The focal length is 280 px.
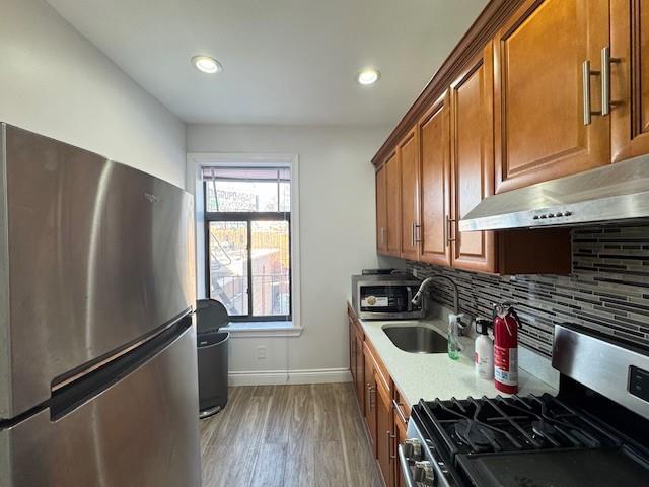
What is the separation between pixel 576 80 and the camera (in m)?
0.71

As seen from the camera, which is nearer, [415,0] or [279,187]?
[415,0]

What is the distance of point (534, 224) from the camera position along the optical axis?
67cm

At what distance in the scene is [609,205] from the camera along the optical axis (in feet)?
1.62

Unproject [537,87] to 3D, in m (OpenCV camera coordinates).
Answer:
(0.64, -0.46, 0.83)

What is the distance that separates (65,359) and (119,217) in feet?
1.13

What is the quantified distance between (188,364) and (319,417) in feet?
5.08

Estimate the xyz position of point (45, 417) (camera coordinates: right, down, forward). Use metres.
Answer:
(-0.54, 0.34, 0.54)

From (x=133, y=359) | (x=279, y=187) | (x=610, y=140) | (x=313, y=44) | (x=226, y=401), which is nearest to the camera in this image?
(x=610, y=140)

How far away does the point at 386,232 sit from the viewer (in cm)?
245

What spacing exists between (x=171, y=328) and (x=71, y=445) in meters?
0.47

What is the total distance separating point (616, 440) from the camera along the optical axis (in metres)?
0.79

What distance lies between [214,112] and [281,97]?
0.67 meters

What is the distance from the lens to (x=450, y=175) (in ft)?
4.34

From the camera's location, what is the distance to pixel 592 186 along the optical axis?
579mm

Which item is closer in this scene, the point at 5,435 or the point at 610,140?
the point at 5,435

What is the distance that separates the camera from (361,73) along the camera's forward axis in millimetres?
1898

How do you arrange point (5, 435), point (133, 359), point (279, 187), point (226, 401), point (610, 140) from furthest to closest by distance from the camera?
1. point (279, 187)
2. point (226, 401)
3. point (133, 359)
4. point (610, 140)
5. point (5, 435)

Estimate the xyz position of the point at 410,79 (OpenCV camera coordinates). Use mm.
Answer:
(607, -1159, 1979)

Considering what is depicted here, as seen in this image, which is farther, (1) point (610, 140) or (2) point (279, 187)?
(2) point (279, 187)

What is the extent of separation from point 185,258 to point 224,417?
1.83 metres

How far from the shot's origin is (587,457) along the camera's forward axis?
75 centimetres

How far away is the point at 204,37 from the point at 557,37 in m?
1.62
